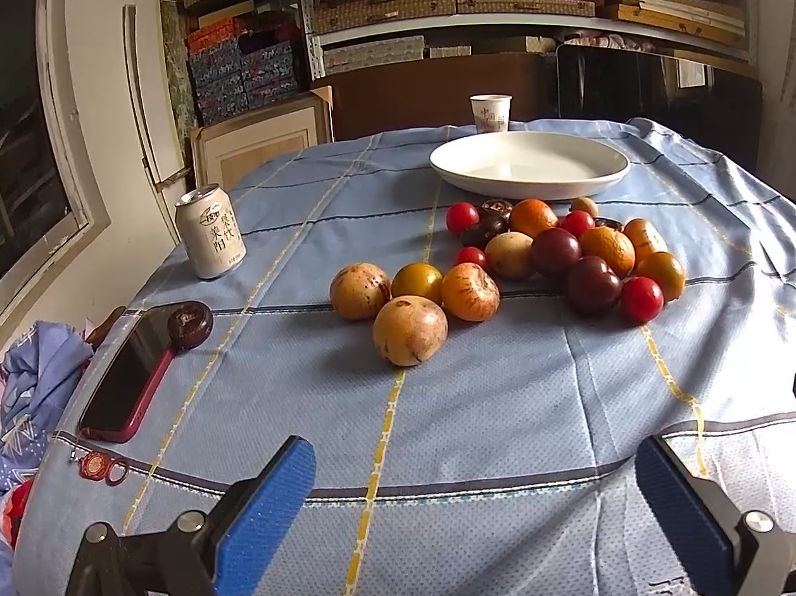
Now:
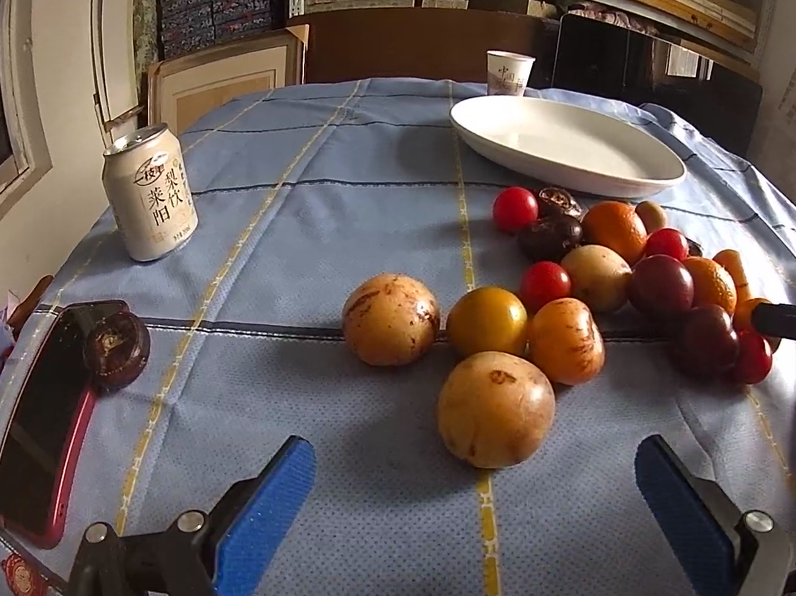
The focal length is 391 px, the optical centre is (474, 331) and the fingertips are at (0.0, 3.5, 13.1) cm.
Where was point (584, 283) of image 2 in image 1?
[497, 258]
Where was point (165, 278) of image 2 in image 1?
[223, 288]
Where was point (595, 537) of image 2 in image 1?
[460, 402]
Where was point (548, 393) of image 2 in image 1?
[439, 317]
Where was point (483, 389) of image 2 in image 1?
[390, 311]
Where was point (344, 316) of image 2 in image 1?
[330, 290]
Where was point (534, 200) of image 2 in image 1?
[474, 210]
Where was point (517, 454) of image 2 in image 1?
[412, 349]
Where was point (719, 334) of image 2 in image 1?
[594, 277]
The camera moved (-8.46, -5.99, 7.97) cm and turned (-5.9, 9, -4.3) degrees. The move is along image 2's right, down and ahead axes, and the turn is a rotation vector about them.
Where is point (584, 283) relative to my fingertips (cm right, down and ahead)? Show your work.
Match in image 1: (497, 258)
Lens distortion: small
Corrected for the turn = (497, 258) rotated by (5.9, -9, 4.3) degrees = (442, 215)
Parallax in x = 442 - 584 = -142 px
Pixels from centre = 442 - 474 = -32 px
Depth = (focal length * move right - pixels from centre * move ahead) / parallax = (391 * (-8.46) - (-32) * 7.97) / (-142) = (-3307.86 - (-255.04)) / (-142) = -3052.82 / (-142) = 21.5 cm
Right of the camera: about 6.3 cm
Down from the camera: about -2.7 cm
From the fingertips = (right, down, depth) - fingertips = (6.3, -2.7, 21.5) - (0.0, 3.5, 13.1) = (6.3, -6.2, 8.4) cm
Is that point where the fingertips would close? no
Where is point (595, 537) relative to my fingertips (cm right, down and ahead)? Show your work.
Match in image 1: (460, 402)
Lens distortion: too large to triangulate
Depth: about 12.5 cm
Right of the camera: about 4.5 cm
Down from the camera: about 7.6 cm
From the fingertips = (right, down, depth) - fingertips = (4.5, 7.6, 12.5) - (0.0, 3.5, 13.1) = (4.5, 4.1, -0.6) cm
Is that point where the fingertips would close? no
